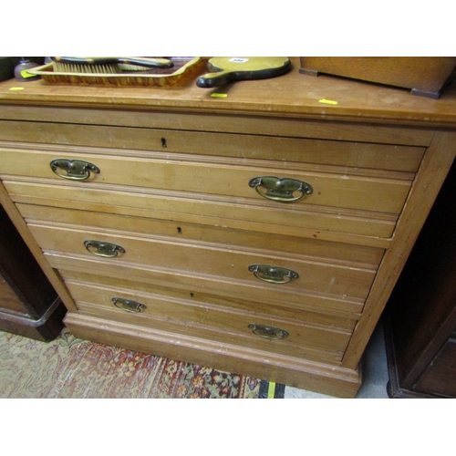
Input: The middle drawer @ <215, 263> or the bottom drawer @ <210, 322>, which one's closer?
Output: The middle drawer.
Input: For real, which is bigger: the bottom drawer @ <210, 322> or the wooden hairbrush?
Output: The bottom drawer.
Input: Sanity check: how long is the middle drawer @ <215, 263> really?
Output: About 82.3 centimetres.
